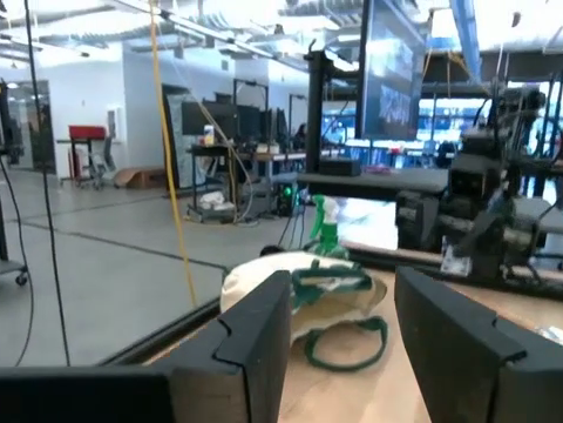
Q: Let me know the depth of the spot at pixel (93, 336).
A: about 2.07 metres
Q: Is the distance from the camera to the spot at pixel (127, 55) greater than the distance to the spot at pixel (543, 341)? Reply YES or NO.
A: YES
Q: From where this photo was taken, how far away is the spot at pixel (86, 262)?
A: about 3.16 metres
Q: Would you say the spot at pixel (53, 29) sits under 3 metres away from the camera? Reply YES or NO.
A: NO
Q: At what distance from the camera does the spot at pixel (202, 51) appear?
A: about 5.55 metres
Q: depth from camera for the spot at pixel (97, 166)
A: about 5.92 metres
